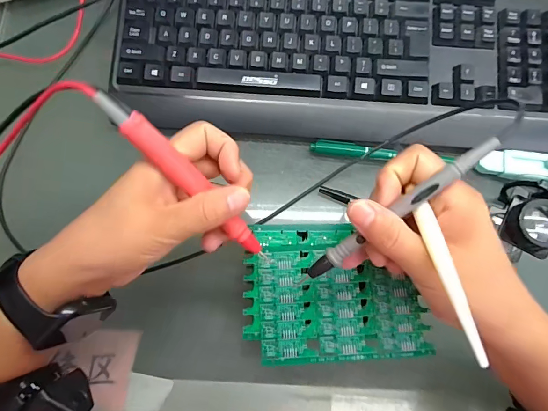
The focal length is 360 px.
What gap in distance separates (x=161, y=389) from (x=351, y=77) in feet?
1.040

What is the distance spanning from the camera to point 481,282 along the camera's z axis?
199mm

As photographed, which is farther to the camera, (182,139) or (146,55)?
(146,55)

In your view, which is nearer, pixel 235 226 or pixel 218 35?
pixel 235 226

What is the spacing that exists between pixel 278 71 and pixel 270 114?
6.6 cm

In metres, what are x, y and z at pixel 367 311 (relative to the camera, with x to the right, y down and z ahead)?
(0.071, 0.081, 0.273)

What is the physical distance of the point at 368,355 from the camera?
264 millimetres

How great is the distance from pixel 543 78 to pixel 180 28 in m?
0.334

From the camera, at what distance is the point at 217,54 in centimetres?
33.3

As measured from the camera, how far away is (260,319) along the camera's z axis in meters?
0.269

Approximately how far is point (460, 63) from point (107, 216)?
327 mm

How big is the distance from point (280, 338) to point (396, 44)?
0.276 metres

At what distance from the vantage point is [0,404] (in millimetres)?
227

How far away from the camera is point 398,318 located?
0.272 metres

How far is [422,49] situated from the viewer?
33.5 centimetres

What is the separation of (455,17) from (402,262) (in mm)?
265

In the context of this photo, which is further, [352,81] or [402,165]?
[352,81]

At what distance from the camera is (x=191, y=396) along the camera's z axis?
0.957 ft

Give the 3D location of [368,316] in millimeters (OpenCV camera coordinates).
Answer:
(72, 85, 273)

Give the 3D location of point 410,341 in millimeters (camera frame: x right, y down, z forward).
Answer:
(102, 102, 267)

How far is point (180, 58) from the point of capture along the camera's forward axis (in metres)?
0.332
